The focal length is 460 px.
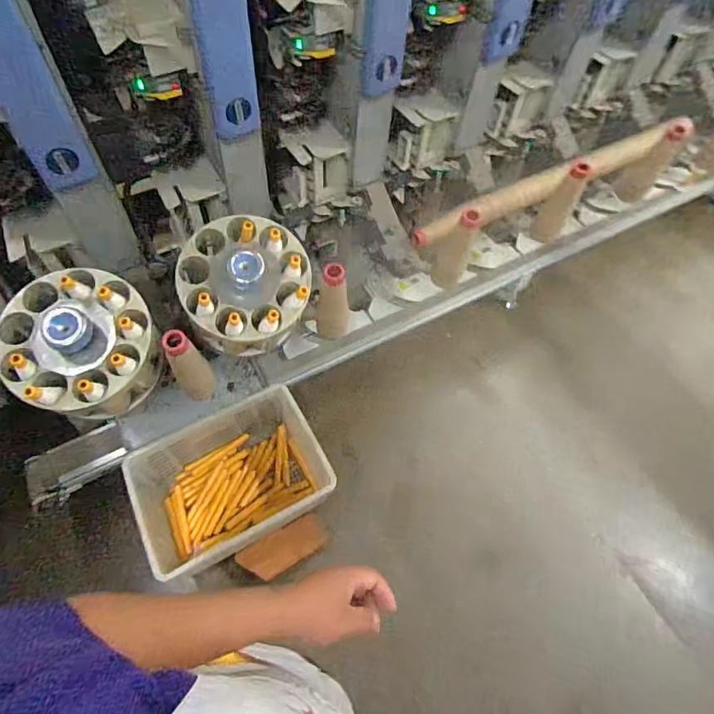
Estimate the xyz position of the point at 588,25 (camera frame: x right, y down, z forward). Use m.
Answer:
(0.566, -0.820, 1.130)

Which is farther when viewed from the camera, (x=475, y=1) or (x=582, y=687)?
(x=582, y=687)

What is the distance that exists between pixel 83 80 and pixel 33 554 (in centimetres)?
123.4

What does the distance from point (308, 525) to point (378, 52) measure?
3.864 ft

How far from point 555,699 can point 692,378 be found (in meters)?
1.55

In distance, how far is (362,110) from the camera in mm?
995

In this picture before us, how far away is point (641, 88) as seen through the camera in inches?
60.58

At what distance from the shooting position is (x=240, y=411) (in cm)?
144.9

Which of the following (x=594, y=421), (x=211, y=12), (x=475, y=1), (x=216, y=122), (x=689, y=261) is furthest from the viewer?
(x=689, y=261)

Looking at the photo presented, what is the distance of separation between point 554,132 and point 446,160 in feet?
1.16

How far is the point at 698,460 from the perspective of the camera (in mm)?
2006

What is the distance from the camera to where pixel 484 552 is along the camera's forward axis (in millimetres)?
1332

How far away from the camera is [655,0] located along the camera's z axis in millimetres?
1224

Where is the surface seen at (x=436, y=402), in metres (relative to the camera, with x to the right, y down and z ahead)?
(0.296, 0.166, 1.826)

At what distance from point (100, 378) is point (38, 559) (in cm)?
84.7

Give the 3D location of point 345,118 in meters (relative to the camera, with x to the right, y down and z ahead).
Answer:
(-0.027, -0.545, 1.011)

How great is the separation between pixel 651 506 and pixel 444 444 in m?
0.63

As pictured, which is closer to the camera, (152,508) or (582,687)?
(582,687)

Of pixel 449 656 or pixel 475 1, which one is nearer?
pixel 475 1

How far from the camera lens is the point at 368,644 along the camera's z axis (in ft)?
4.37

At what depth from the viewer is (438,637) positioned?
1305 millimetres

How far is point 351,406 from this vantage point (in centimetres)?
170.1

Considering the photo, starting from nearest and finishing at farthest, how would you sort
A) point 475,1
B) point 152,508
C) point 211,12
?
1. point 211,12
2. point 475,1
3. point 152,508
